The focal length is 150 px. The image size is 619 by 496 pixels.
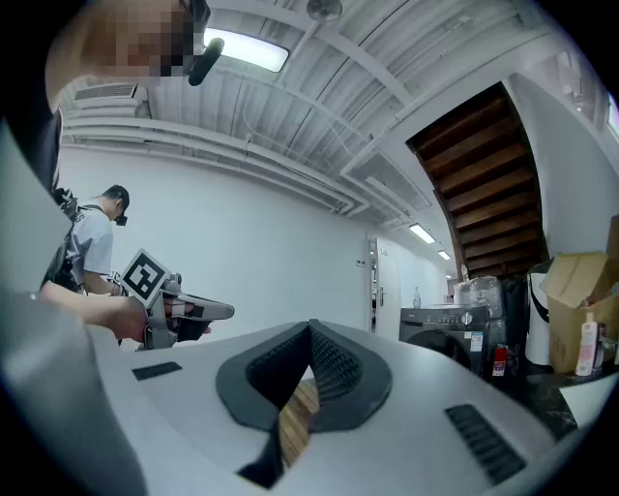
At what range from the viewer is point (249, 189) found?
166.0 centimetres

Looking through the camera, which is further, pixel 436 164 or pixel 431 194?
pixel 431 194

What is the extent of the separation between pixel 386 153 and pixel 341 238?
1296 mm

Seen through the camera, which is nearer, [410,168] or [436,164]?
[436,164]

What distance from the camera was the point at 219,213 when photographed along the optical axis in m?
1.421

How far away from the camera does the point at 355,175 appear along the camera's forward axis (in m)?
1.730

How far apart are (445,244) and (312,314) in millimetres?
4447

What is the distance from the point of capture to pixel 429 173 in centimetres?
124.1

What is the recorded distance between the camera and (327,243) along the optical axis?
2044 mm

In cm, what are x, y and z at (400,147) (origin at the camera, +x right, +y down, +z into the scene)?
(93.4, -104.9, 118.6)

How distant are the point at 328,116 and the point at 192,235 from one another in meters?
1.827

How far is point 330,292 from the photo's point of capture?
6.185ft

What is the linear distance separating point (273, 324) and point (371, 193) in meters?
2.009

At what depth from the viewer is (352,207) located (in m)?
2.224

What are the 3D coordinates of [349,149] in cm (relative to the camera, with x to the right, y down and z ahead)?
(46.6, -118.6, 151.2)

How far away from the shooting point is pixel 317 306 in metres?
1.749

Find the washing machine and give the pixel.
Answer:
(440, 331)

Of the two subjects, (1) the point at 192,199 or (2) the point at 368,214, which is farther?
(2) the point at 368,214
